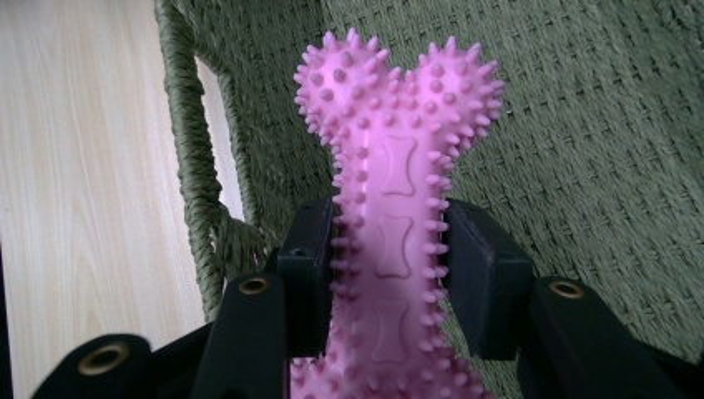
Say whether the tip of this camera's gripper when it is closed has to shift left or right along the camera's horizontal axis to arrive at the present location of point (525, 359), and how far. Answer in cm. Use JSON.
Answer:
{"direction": "right", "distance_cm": 2.4}

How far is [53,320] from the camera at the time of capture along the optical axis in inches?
10.22

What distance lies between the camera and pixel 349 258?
0.085 meters

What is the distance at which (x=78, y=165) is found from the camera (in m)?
0.280

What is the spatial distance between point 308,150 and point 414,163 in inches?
6.35

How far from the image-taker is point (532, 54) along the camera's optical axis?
226mm

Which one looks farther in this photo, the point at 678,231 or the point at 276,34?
the point at 276,34

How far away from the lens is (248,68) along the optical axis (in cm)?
23.3

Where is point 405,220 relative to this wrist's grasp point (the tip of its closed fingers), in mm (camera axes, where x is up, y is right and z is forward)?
(2, 4, -28)

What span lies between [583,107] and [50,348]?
391 millimetres

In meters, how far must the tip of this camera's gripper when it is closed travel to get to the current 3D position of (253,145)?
0.106

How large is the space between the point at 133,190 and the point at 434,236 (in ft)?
0.845

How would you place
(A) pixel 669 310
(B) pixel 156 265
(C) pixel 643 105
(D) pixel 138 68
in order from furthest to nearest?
(D) pixel 138 68 → (B) pixel 156 265 → (C) pixel 643 105 → (A) pixel 669 310

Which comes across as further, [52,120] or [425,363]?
[52,120]

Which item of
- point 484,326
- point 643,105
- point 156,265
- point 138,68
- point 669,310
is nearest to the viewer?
point 484,326

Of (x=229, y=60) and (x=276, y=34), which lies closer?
(x=229, y=60)

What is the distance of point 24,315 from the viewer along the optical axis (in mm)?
265

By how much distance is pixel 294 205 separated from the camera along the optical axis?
23.4 cm

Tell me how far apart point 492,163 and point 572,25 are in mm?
102

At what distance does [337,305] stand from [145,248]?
0.225 meters

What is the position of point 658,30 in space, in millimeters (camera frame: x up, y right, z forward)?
(100, 183, 214)

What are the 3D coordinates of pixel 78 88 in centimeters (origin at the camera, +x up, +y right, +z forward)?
(9.0, -22.4, 29.4)

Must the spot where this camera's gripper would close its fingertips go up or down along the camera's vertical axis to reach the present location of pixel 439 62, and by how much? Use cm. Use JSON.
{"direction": "up", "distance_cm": 4.1}

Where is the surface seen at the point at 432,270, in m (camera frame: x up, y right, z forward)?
(-0.016, 0.018, 0.082)

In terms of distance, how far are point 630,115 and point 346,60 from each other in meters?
0.203

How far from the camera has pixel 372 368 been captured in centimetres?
7.9

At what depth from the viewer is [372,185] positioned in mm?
87
